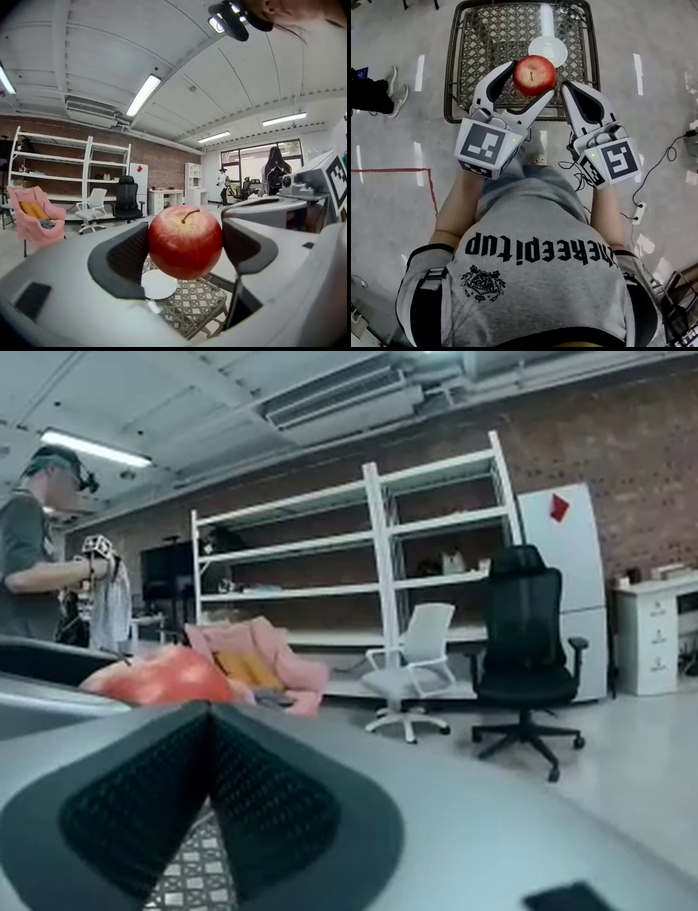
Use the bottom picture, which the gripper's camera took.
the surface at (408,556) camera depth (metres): 2.683
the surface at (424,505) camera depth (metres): 2.617
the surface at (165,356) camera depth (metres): 1.237
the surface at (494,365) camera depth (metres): 2.223
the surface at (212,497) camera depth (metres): 3.191
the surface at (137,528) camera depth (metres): 3.654
